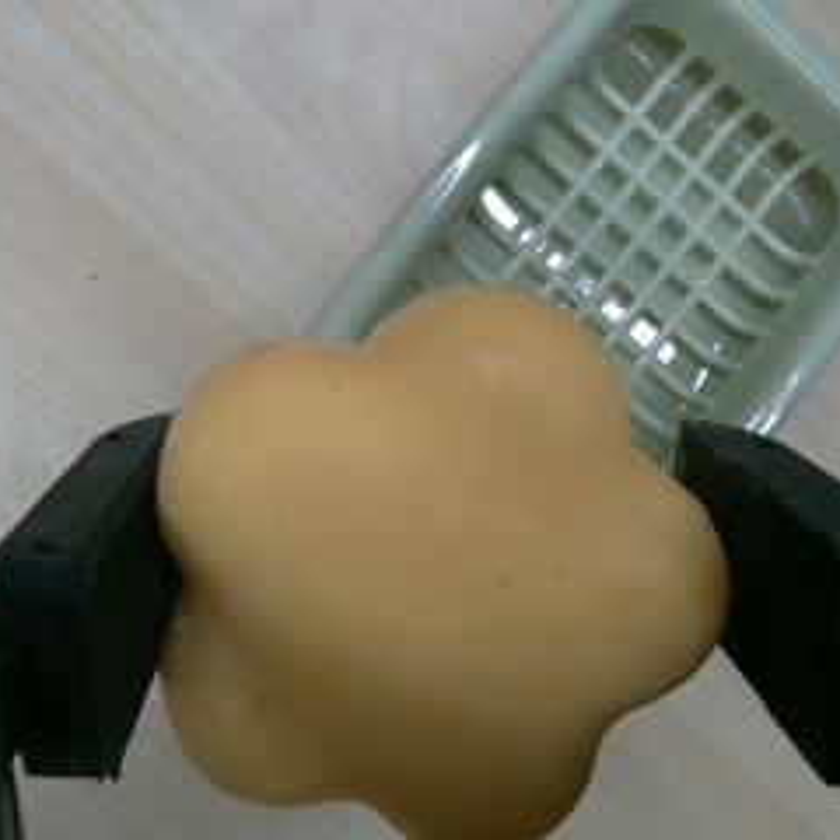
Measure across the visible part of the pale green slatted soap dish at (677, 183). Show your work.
Real size ≈ 8.6 cm
Opposite edges: (478, 120), (807, 387)
Apparent size = √((807 − 478)² + (387 − 120)²) = 424 px
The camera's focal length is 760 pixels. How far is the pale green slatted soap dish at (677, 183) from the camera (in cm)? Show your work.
Distance from the camera = focal length × real size / apparent size = 760 × 8.6 / 424 = 15.4 cm
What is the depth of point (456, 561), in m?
0.073
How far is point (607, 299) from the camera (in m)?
0.167
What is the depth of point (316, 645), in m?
0.074
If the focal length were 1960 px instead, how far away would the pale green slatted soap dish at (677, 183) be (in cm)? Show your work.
Distance from the camera = focal length × real size / apparent size = 1960 × 8.6 / 424 = 39.8 cm
